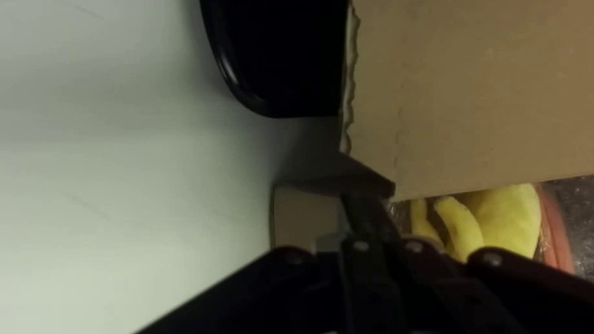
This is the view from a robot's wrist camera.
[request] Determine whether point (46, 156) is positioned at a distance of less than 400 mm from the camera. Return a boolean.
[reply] True
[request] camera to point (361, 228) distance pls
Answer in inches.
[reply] ~5.6 in
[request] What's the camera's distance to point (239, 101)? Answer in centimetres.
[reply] ~26.0 cm
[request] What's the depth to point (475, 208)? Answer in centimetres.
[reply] ~28.7 cm
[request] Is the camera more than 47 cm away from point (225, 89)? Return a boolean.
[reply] False
